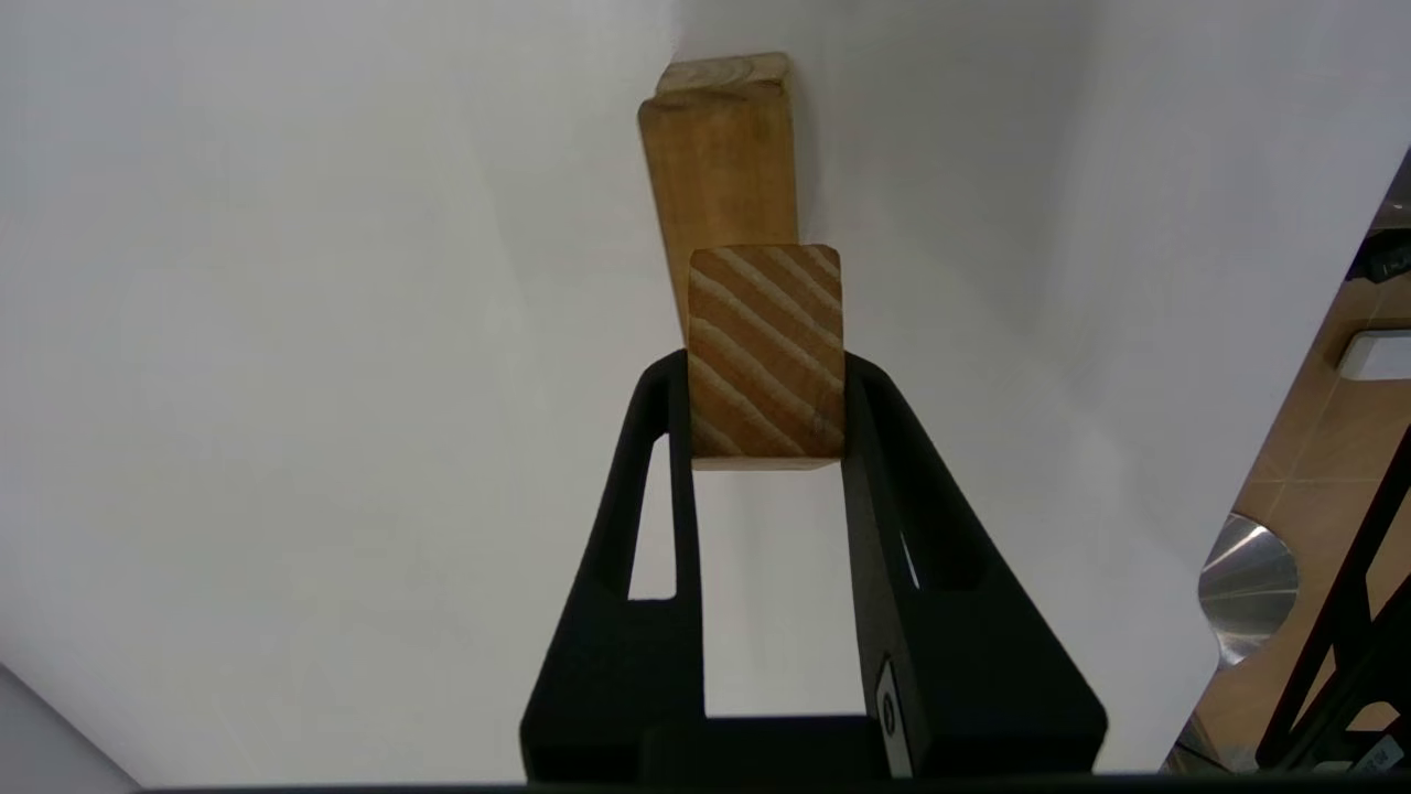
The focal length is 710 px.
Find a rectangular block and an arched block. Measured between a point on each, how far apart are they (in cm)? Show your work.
Rectangular block: pixel (765, 353), depth: about 11.1 cm
Arched block: pixel (723, 167), depth: about 14.3 cm
Difference in the image plane: about 4.0 cm
Depth difference = 14.3 - 11.1 = 3.2 cm
Straight-line distance = sqrt(difference in the image plane^2 + depth difference^2) = sqrt(4.0^2 + 3.2^2) = 5.1 cm
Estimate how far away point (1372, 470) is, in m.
1.131
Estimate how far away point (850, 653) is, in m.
0.314
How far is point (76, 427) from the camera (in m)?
0.268
